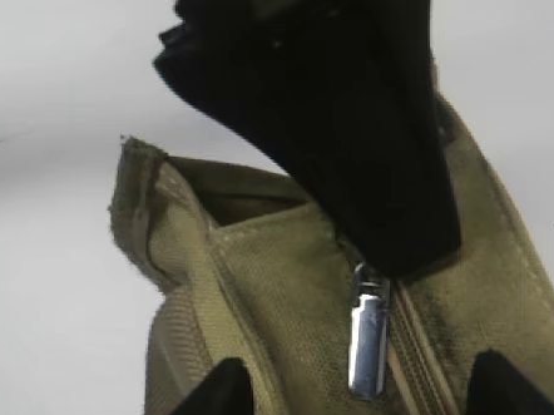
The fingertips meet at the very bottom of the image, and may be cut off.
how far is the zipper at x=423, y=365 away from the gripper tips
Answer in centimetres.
2.7 centimetres

